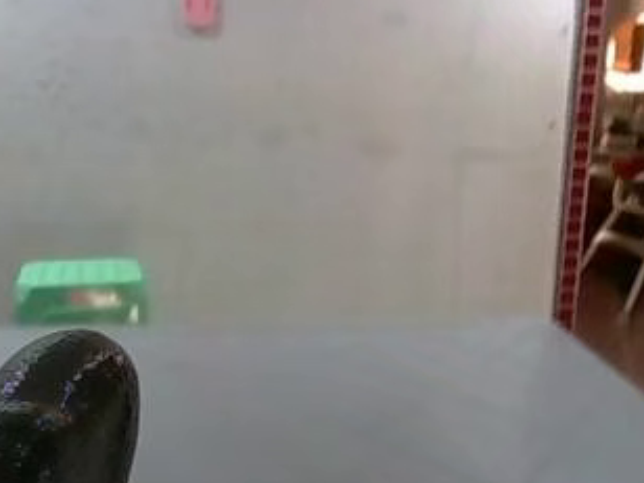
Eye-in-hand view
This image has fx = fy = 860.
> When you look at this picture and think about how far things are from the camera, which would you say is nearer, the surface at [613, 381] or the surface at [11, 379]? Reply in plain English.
I'd say the surface at [11, 379].
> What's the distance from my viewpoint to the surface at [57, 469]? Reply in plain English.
Somewhere near 7.1 centimeters.
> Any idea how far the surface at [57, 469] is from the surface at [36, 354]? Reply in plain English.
Looks like 2.2 centimeters.
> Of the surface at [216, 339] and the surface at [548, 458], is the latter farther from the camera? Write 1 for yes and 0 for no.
0
